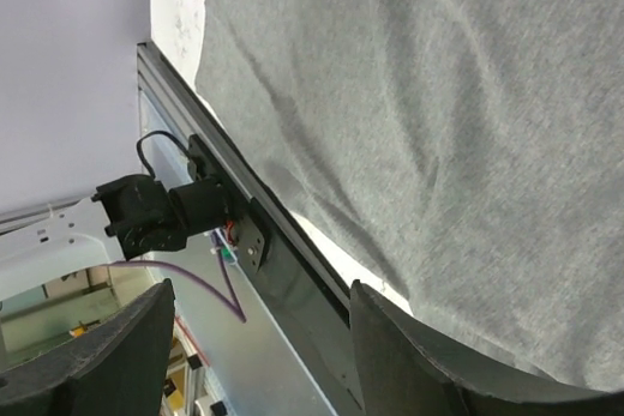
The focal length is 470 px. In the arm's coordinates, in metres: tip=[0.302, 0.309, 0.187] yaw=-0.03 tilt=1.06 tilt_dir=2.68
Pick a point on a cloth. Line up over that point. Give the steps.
Cloth: at (438, 98)
Where the gripper would land: (560, 181)
Error right in the picture: about -0.079 m
Error up in the picture: about 0.026 m
Picture right, in the arm's axes = (cos(yaw), sin(yaw)) = (cos(-0.03), sin(-0.03)) = (1.000, -0.030)
Picture up, in the arm's axes = (-sin(yaw), cos(yaw)) = (0.030, 1.000)
Move = error right * picture right + error up * picture up = -0.079 * (1.000, -0.030) + 0.026 * (0.030, 1.000) = (-0.078, 0.028) m
Goal = tip + move = (0.302, 0.309) + (-0.078, 0.028) = (0.224, 0.337) m
Length of the move = sqrt((-0.078)^2 + 0.028^2) = 0.083 m
Lined up to begin with (within 0.02 m)? 0.083 >= 0.02, so no
